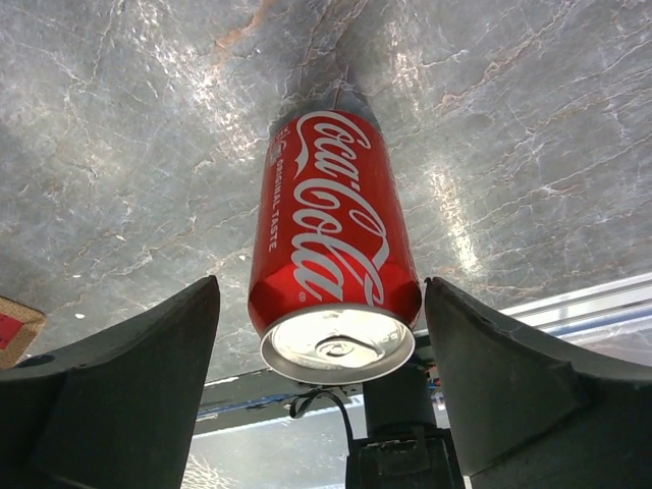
Q1. From where this photo was taken, how far away is the red can at x=336, y=292? Measure in centimetres. Round it. Reply in plain English.
A1. The red can at x=336, y=292 is at a depth of 12 centimetres.

